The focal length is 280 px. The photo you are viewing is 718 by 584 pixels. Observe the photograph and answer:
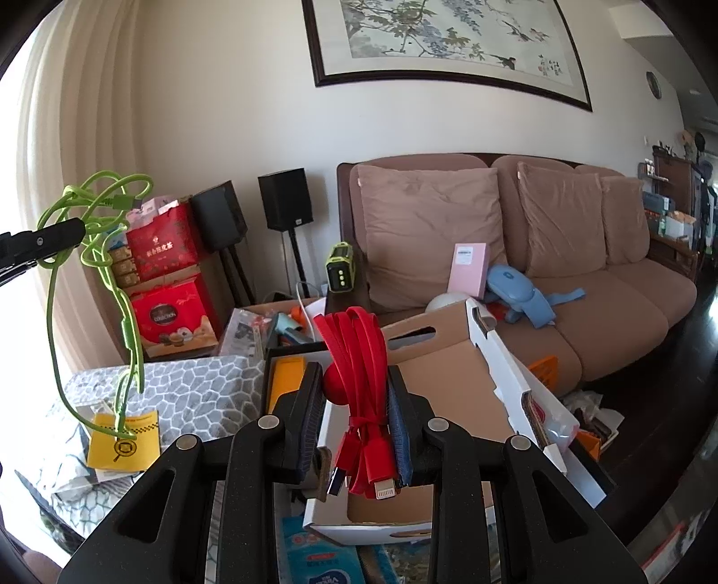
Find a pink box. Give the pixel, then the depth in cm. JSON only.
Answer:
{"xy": [469, 269], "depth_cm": 81.4}

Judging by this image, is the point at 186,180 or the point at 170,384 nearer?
the point at 170,384

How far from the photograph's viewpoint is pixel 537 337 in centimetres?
67.3

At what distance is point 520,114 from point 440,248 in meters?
0.98

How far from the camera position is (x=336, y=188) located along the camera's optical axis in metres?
1.16

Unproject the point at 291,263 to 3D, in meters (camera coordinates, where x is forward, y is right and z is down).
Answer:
(1.232, -0.277, -0.157)

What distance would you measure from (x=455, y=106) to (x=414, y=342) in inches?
48.09

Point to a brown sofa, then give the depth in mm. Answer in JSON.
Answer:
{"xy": [583, 278], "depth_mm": 869}

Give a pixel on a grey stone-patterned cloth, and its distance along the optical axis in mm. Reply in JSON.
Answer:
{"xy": [188, 386], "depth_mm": 405}

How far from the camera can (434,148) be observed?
1.09 metres

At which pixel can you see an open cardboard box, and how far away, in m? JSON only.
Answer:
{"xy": [453, 373], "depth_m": 0.316}

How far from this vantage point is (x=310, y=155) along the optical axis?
3.573ft

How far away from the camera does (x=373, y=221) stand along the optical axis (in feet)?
3.08

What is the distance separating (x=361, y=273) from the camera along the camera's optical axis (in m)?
0.80

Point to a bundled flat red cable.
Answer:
(359,355)

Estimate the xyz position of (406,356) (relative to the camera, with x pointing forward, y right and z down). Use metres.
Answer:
(0.373, 0.075, 0.081)

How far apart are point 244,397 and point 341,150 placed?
3.515 feet

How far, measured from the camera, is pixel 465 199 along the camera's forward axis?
906 millimetres

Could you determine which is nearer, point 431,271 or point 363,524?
point 363,524

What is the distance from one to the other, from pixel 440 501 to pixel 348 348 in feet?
0.24

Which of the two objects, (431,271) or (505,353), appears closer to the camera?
(505,353)

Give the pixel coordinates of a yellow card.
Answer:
[123, 442]

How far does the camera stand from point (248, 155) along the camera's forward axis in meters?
1.06
